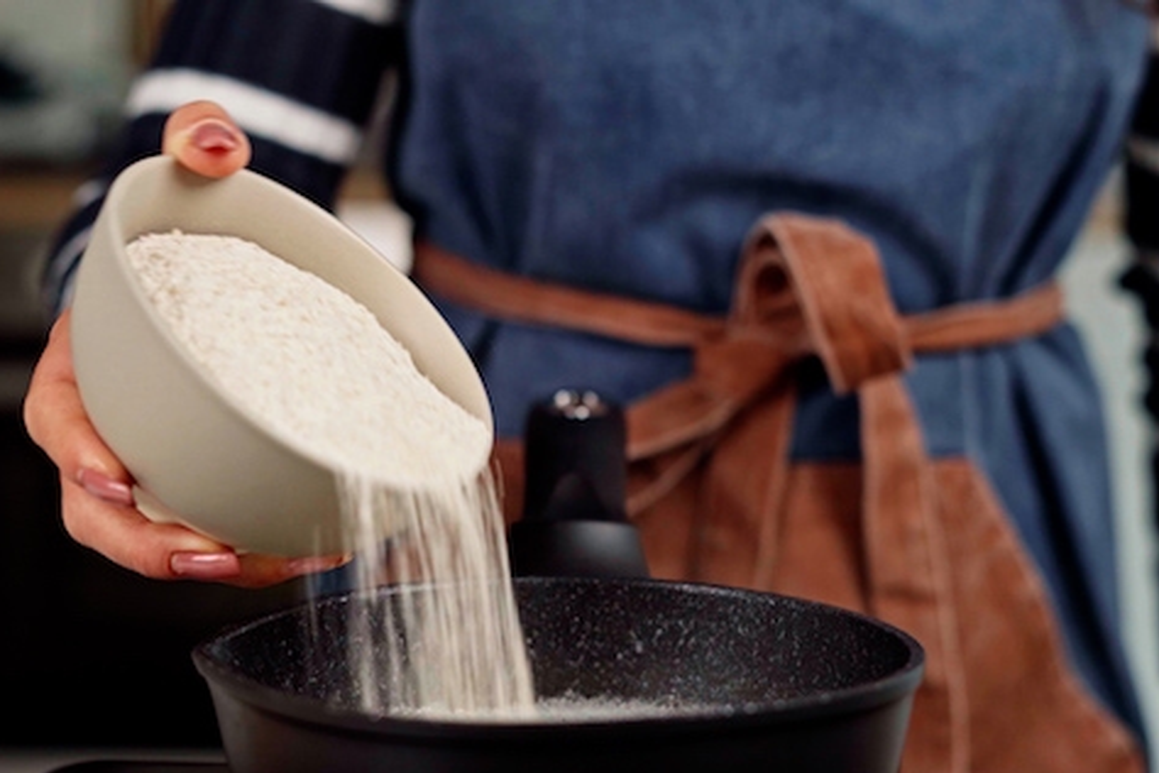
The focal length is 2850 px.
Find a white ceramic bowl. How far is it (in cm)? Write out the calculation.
Location: (189, 402)
Endpoints: (160, 157), (297, 554)
Size in pixels = sqrt((297 - 160)^2 + (554 - 157)^2) = 420 px
Physical size: about 11.9 cm
Depth = focal length * physical size / size in pixels = 2850 * 11.9 / 420 = 80.8 cm
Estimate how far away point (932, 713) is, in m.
1.134
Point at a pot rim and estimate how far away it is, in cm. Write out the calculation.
Location: (566, 725)
Endpoints: (213, 688), (918, 681)
Size in pixels = sqrt((918 - 213)^2 + (688 - 681)^2) = 705 px
Physical size: about 17.9 cm
Depth = focal length * physical size / size in pixels = 2850 * 17.9 / 705 = 72.4 cm
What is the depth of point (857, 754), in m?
0.745
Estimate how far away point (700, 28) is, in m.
1.150
